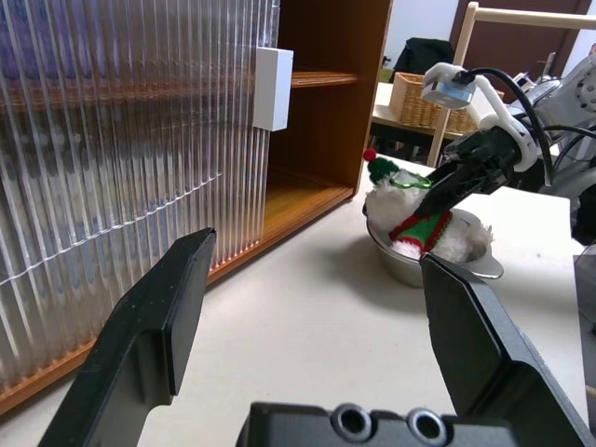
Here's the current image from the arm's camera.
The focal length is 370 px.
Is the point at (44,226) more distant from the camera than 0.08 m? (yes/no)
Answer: yes
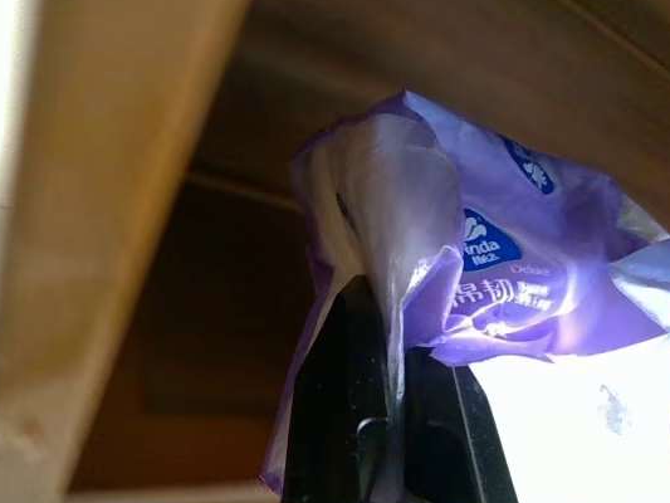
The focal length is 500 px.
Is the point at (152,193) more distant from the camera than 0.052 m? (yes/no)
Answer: yes
